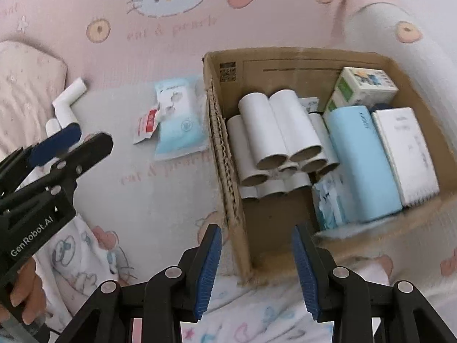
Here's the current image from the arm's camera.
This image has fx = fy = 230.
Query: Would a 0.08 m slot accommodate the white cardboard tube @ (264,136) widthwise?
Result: Yes.
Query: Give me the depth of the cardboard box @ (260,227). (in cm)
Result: Approximately 34.5 cm.
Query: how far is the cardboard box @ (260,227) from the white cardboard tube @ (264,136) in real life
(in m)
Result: Approximately 0.148 m.
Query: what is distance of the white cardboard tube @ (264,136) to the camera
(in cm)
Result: Approximately 27.3 cm.
